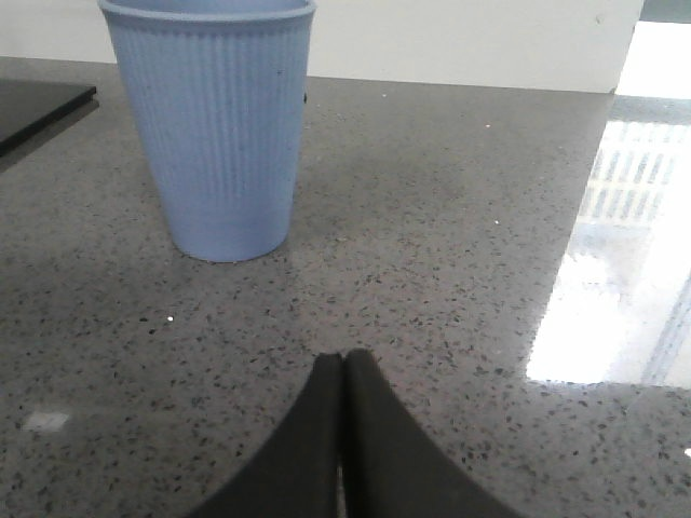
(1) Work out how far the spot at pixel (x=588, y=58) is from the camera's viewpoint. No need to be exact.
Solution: 20 in
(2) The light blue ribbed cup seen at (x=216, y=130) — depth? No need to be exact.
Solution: 8 in
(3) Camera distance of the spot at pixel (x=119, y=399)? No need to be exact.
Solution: 7 in
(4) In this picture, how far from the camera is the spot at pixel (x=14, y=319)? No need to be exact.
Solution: 8 in
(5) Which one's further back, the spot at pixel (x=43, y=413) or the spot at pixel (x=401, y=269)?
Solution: the spot at pixel (x=401, y=269)
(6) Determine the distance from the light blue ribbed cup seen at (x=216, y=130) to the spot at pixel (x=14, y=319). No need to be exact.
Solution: 4 in
